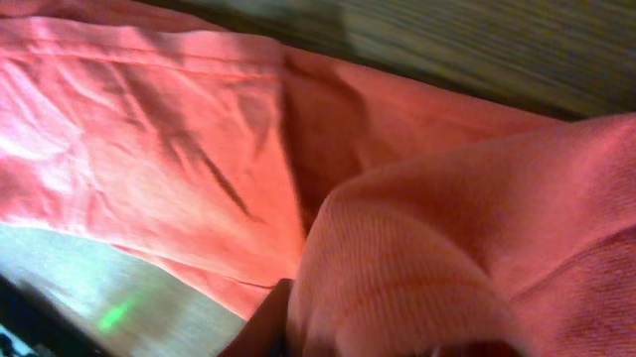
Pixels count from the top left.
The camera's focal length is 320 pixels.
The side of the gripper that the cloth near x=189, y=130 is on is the left.
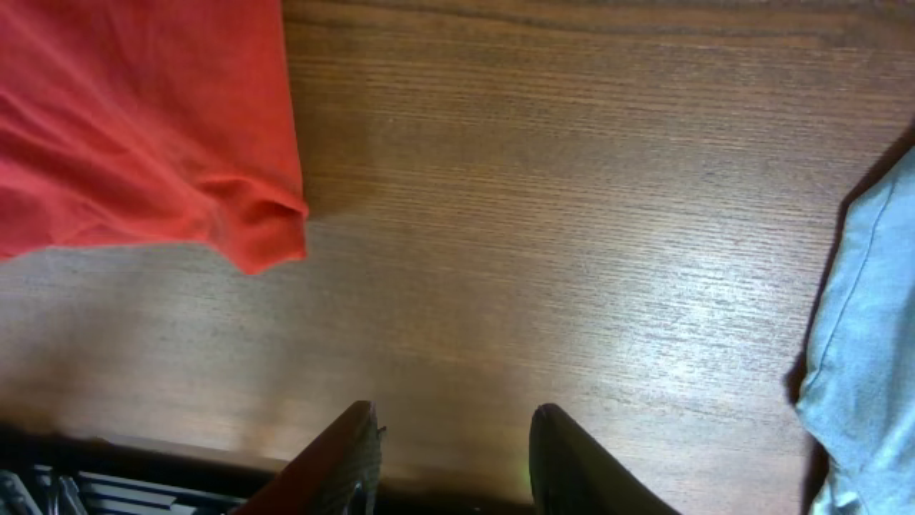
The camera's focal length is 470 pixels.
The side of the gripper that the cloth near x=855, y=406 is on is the right.
